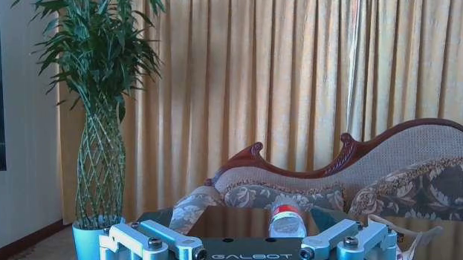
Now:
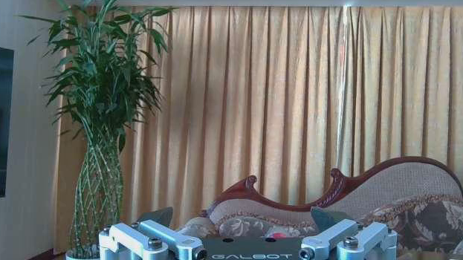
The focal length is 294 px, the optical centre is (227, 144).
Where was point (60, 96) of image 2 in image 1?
[53, 64]
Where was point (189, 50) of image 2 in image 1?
[188, 10]
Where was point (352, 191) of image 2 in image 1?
[363, 156]
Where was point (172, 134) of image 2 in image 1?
[174, 101]
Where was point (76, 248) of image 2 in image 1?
[82, 219]
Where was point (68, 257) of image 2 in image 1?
[74, 228]
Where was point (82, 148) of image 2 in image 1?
[82, 117]
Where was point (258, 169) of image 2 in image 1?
[264, 136]
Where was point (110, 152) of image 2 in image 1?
[110, 122]
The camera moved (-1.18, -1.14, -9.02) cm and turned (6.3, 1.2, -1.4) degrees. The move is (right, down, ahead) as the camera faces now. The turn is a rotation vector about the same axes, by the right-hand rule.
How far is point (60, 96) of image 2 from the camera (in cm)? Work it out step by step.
In image 1: (53, 64)
Lens distortion: small
Corrected for the turn = (53, 64) rotated by (-6.3, -1.2, 1.4) degrees = (51, 93)
Shift in x = 51 - 60 = -9 px, too small to triangulate
Estimated depth ≈ 265.8 cm
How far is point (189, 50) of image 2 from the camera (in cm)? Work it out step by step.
In image 1: (188, 10)
Lens distortion: small
Corrected for the turn = (188, 10) rotated by (-6.3, -1.2, 1.4) degrees = (186, 46)
Shift in y = 46 - 50 = -4 px, too small to triangulate
Estimated depth ≈ 263.6 cm
